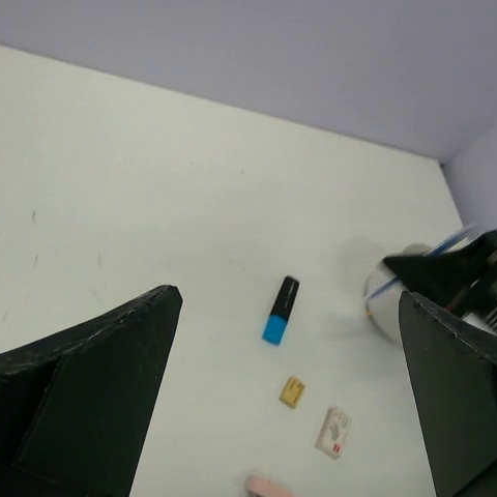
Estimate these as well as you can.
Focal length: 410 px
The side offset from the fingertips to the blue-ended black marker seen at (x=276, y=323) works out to 3.1 centimetres left.
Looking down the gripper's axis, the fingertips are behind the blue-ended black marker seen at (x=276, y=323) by 18.9 centimetres.
